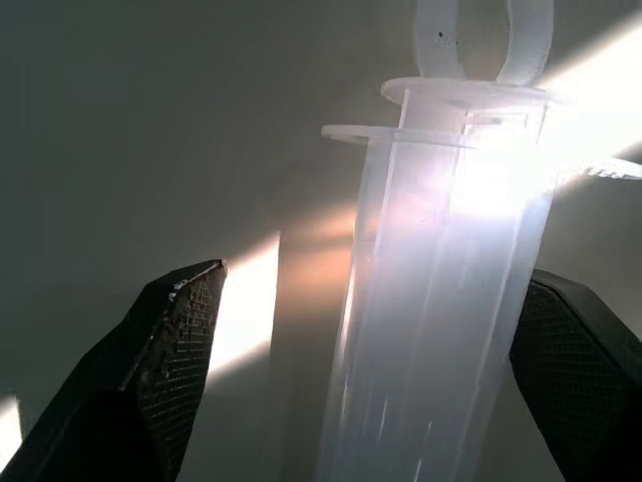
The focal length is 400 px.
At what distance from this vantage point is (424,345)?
0.079 meters

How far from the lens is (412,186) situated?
3.00 inches

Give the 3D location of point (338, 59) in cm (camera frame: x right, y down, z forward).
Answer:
(0.5, -4.6, 9.9)

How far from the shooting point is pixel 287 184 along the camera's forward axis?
0.107 meters

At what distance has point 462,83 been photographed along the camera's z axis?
2.88 inches

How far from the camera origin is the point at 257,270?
0.112m

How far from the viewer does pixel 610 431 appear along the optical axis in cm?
6.0

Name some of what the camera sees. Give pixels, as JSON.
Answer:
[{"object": "clear barrel", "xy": [441, 301]}]

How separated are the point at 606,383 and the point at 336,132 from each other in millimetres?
69

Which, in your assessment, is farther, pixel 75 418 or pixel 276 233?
pixel 276 233

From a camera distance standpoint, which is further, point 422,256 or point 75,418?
point 422,256

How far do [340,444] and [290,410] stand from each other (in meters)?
0.027

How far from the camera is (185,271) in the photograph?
86mm

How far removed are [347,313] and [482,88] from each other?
0.166 feet

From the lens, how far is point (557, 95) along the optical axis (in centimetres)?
7.1

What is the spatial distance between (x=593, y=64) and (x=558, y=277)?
0.055 meters

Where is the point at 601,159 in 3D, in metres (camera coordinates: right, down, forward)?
(0.060, -0.018, 0.082)

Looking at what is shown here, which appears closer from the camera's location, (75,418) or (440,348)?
(75,418)
